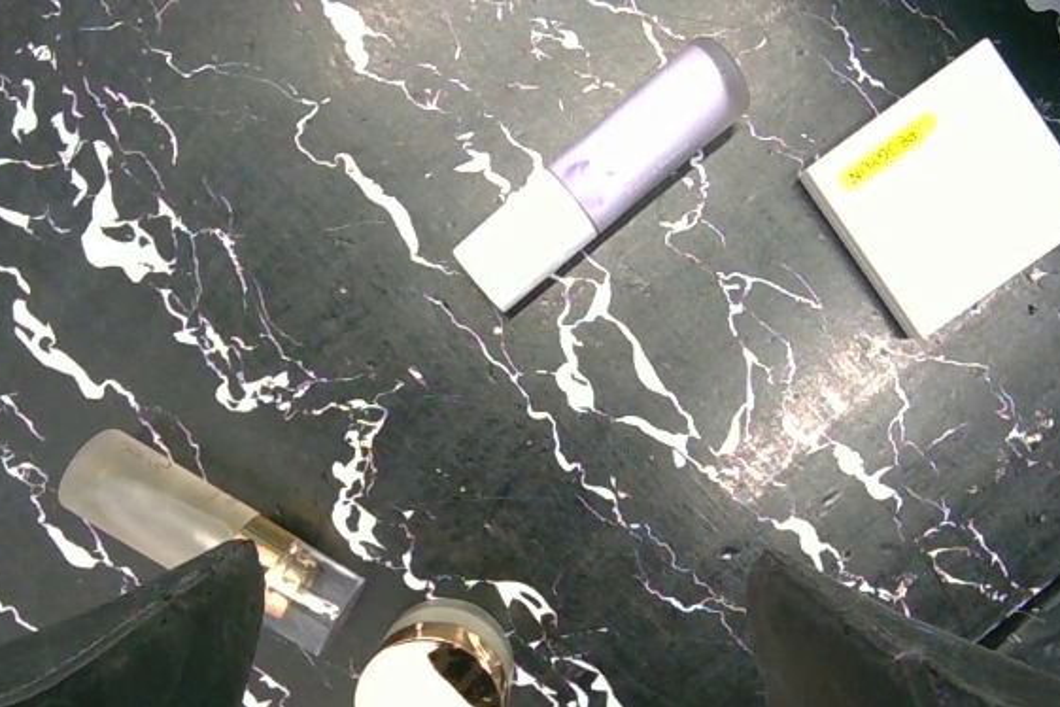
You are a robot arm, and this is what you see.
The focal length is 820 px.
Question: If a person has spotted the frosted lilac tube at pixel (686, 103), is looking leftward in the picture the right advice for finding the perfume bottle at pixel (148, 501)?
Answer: yes

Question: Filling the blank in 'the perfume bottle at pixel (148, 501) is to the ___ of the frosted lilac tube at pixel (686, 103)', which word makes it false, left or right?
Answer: right

